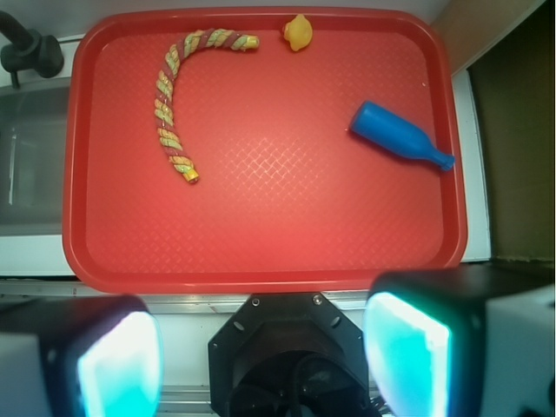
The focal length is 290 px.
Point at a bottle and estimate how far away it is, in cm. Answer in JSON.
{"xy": [400, 135], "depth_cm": 27.9}
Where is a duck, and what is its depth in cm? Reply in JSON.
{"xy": [297, 32], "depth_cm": 29.3}
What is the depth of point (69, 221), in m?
0.274
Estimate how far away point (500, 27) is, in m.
0.225
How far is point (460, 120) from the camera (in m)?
0.314
